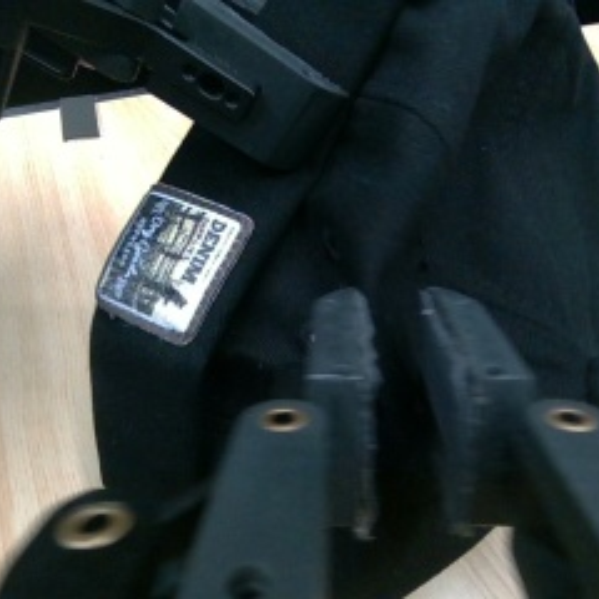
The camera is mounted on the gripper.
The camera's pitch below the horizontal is 49°.
